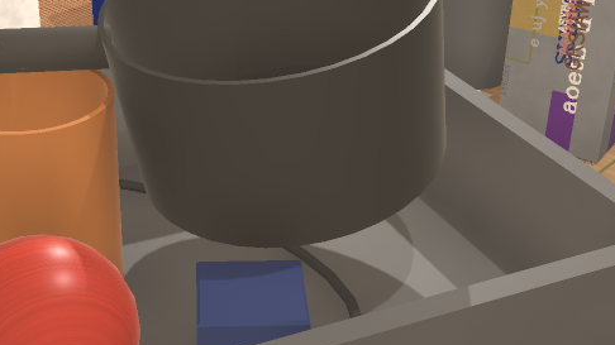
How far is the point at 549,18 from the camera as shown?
68.5 cm

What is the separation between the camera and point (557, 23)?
683 mm

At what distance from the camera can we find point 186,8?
1.994 ft

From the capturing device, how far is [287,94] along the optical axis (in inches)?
18.52

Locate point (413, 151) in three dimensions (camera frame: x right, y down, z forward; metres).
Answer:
(0.051, -0.010, 0.525)

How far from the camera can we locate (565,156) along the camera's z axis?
55.6cm

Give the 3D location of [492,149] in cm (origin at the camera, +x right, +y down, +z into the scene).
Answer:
(10.1, -1.2, 59.7)

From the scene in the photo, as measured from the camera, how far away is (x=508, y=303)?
450mm

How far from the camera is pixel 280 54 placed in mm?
647

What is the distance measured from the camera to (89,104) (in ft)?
1.78

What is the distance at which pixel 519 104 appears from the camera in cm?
72.1
